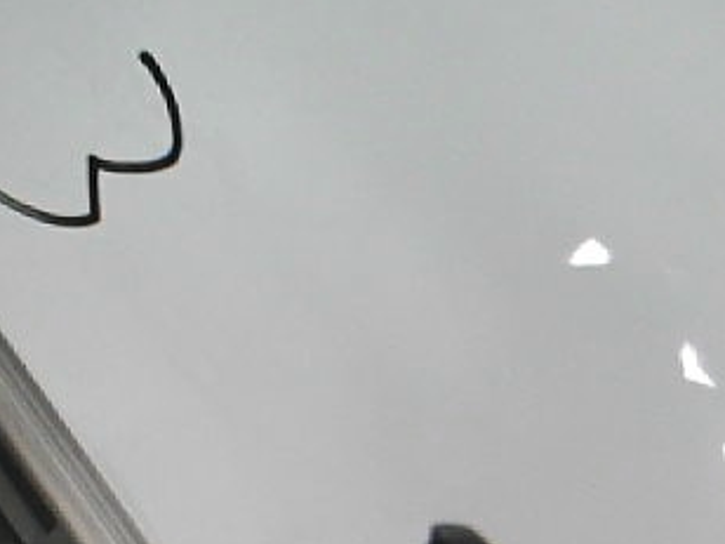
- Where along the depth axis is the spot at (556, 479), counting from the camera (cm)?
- 31.6 centimeters.
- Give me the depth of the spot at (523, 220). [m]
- 0.318 meters.
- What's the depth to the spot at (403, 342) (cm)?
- 32.6 centimeters.
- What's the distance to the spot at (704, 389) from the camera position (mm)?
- 307 millimeters.
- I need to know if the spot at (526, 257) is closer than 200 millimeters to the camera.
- No.
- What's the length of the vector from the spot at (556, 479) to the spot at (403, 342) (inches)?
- 2.1 inches.
